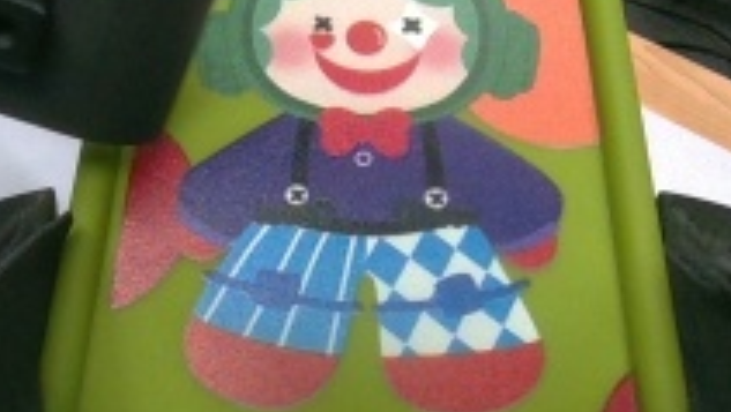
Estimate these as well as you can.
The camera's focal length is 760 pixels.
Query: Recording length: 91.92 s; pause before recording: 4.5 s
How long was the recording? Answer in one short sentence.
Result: The recording was 91.92 s long.
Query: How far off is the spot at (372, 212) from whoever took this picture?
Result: About 9.9 centimetres.
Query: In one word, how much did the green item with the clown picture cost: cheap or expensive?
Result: I can't tell, because the photo doesn't show its price.
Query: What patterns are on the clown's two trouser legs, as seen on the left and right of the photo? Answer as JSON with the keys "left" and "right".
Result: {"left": "stripes", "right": "diamonds"}
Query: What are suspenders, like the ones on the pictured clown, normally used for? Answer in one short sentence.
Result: They are used to hold up trousers.
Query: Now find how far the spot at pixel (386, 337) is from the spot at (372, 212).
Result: Roughly 1.6 centimetres in a straight line.
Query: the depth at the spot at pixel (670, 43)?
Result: About 166.6 centimetres.
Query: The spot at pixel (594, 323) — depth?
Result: 9.4 centimetres, roughly.
